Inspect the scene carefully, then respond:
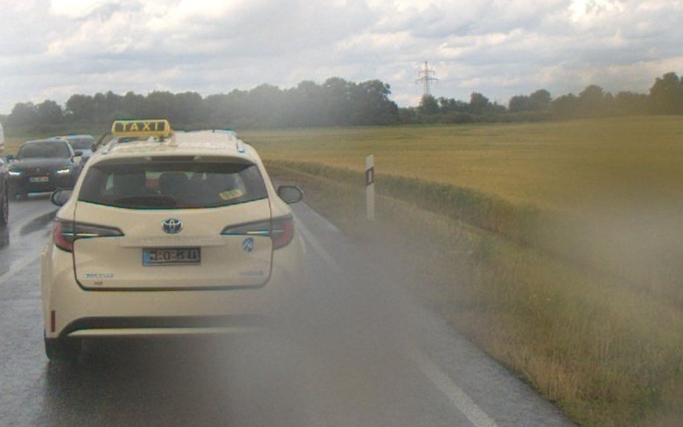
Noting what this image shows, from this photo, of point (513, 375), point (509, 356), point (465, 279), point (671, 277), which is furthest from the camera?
point (671, 277)

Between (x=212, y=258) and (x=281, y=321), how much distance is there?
549mm

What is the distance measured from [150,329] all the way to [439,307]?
4215 mm

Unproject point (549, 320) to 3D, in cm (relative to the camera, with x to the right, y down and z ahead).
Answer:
(155, 76, 1079)

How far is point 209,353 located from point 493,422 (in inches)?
86.7

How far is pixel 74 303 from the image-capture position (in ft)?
27.4

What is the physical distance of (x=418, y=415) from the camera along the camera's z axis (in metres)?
7.65

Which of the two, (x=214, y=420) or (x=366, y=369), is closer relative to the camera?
(x=214, y=420)

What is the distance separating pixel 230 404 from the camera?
26.1ft

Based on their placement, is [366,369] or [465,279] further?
[465,279]

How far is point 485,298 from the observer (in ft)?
39.4

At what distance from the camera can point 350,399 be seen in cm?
815

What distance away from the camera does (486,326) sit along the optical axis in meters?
10.7

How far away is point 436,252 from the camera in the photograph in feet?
56.0

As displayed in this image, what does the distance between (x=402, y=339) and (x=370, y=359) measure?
4.21 feet

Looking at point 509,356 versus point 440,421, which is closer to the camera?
point 440,421

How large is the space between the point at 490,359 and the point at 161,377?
2.40m

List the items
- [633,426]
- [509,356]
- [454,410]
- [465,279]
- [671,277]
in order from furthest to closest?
[671,277]
[465,279]
[509,356]
[454,410]
[633,426]

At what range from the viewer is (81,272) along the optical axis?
327 inches

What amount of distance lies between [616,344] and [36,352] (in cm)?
396

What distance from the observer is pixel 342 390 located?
8579mm

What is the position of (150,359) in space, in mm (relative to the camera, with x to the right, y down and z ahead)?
(-1236, 903, 9019)

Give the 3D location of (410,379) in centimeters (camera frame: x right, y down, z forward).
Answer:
(42, 97, 877)
